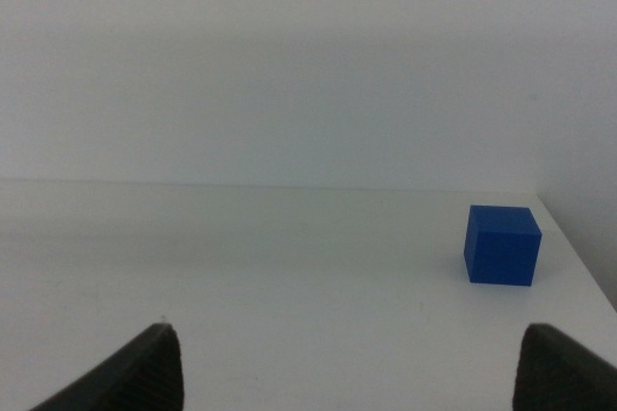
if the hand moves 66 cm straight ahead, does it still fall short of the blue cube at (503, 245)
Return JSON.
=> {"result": false}
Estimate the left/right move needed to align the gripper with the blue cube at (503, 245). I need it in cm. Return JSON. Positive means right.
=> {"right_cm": 14.3}
